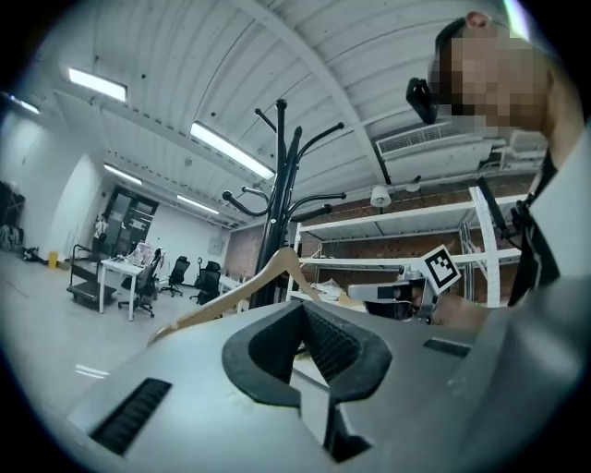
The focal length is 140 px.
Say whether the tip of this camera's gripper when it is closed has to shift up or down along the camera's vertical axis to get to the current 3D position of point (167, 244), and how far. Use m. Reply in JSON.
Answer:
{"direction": "down", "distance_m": 0.236}

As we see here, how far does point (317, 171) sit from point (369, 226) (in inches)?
51.25

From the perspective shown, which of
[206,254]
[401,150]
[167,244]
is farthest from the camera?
[206,254]

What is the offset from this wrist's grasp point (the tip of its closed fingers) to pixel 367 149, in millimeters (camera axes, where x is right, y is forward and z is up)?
(816, 1266, 1064)

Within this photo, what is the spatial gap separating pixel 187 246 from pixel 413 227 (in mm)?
5883

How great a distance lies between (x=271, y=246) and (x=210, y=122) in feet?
7.294

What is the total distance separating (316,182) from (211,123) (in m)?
1.924

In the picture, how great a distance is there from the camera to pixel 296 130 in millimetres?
437

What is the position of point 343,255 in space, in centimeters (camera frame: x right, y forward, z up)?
(69.1, 204.0, -30.0)

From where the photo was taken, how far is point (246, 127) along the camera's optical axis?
1518 mm

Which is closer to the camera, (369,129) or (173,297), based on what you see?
(369,129)

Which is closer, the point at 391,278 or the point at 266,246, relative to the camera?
the point at 266,246

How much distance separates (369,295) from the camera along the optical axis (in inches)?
8.33

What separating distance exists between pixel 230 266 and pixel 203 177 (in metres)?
3.032

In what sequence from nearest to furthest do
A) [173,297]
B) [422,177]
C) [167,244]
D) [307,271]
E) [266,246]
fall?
[266,246]
[422,177]
[307,271]
[173,297]
[167,244]

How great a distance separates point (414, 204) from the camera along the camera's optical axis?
153.8cm

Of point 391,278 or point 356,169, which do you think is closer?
point 391,278

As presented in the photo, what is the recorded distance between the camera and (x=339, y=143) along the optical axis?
160.7cm

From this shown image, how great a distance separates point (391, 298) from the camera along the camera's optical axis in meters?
0.192

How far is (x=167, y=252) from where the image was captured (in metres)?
3.619

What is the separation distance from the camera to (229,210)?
13.457 ft

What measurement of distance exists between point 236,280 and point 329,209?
434.1cm

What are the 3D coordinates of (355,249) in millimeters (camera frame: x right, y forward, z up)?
(840, 1938, -208)

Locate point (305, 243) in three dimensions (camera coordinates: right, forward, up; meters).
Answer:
(0.145, 2.559, -0.144)

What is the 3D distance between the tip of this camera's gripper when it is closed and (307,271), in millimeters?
2317

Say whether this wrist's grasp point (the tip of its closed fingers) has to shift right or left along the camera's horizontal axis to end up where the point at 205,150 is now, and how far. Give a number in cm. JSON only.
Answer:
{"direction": "left", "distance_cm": 152.8}

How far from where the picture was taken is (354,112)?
3.292ft
